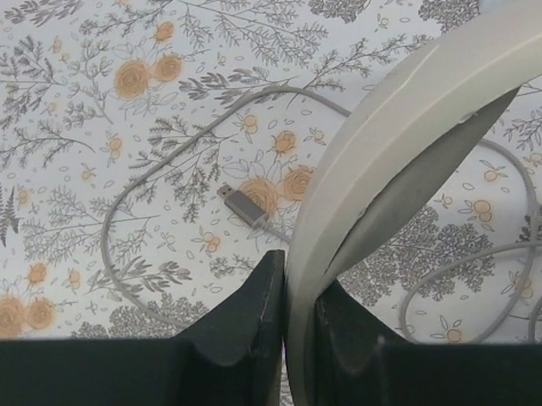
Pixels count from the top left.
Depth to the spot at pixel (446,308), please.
31.8 cm
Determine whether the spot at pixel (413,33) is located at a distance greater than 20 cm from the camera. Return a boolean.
True
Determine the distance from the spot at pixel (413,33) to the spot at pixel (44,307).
41.6 cm
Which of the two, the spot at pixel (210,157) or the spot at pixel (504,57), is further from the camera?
The spot at pixel (210,157)
